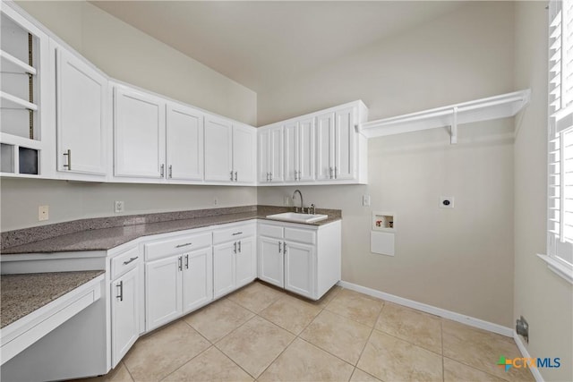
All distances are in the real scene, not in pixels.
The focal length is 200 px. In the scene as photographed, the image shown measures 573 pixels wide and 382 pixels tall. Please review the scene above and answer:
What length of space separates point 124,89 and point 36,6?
0.70 metres

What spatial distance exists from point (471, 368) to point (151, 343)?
2471mm

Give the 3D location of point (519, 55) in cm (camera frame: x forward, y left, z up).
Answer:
(165, -189, 109)

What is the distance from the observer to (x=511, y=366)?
1.48 meters

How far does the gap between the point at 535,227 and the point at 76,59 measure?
349cm

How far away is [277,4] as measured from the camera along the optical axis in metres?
1.94

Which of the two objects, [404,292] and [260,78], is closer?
[404,292]

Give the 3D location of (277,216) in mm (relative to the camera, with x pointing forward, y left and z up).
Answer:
(2846, 131, -363)

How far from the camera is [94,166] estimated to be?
5.48 ft

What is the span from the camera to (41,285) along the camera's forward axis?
3.59ft

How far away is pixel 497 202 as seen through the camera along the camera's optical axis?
5.96ft

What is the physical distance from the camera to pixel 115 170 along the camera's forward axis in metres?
1.86

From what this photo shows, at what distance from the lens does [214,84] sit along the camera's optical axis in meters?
3.02

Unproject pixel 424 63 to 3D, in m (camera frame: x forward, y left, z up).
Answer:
(2.16, -1.47, 1.36)

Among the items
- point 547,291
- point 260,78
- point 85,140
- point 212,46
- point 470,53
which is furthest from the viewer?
point 260,78

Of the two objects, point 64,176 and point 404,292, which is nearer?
point 64,176

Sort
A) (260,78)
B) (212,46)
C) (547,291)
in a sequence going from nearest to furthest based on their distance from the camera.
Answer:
(547,291), (212,46), (260,78)

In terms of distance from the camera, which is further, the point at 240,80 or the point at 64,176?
the point at 240,80

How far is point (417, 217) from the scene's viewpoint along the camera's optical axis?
2.19 m

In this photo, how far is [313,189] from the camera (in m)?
2.96

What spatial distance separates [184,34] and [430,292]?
390 centimetres

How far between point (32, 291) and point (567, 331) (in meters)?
2.76

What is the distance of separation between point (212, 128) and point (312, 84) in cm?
158
